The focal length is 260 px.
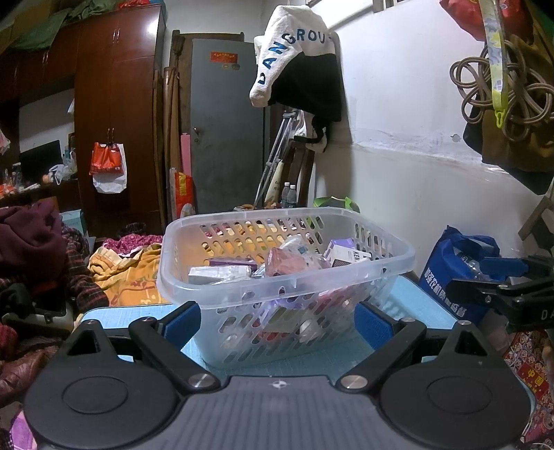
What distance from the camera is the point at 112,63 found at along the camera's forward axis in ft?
4.79

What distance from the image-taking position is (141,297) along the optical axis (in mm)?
752

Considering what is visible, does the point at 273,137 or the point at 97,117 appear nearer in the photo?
the point at 97,117

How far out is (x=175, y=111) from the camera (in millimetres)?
2188

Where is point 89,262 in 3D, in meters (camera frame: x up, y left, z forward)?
(-0.079, 0.867, 0.966)

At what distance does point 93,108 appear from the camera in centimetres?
158.2

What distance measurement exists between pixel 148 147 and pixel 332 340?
222.3 cm

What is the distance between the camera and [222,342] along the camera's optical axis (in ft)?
0.82

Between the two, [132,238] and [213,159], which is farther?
[213,159]

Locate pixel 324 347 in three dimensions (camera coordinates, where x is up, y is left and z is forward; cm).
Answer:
(-13.0, -6.0, 30.9)

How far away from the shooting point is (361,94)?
1.02 m

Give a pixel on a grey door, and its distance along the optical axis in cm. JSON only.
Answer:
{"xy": [225, 132], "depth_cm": 239.4}

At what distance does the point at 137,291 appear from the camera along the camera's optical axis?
77.5 centimetres

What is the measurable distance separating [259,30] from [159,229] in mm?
2403

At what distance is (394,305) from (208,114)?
248.3 centimetres

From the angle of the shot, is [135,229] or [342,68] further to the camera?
[135,229]

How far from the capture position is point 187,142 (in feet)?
7.73

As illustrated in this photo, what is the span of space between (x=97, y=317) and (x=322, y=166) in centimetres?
142.9
